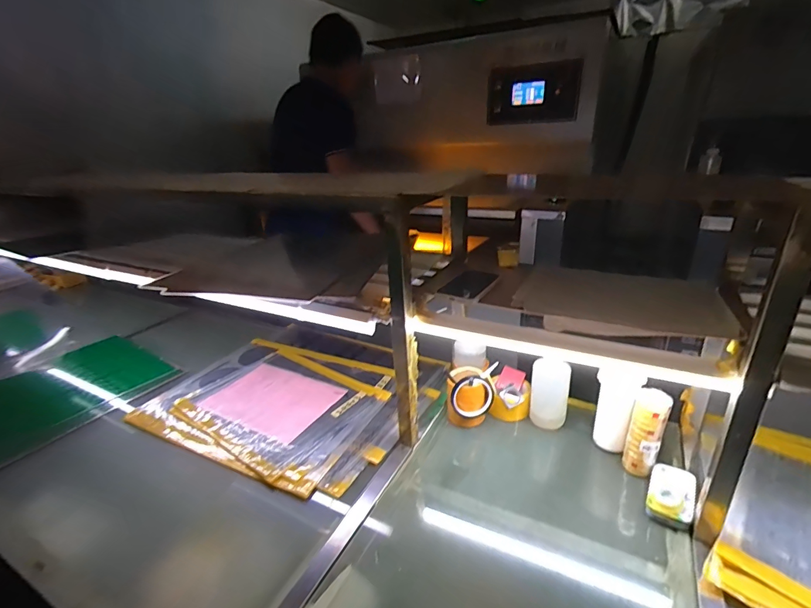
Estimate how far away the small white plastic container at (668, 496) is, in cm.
70.6
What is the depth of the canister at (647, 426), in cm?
74.0
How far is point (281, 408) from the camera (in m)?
0.981
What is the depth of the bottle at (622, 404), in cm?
78.9
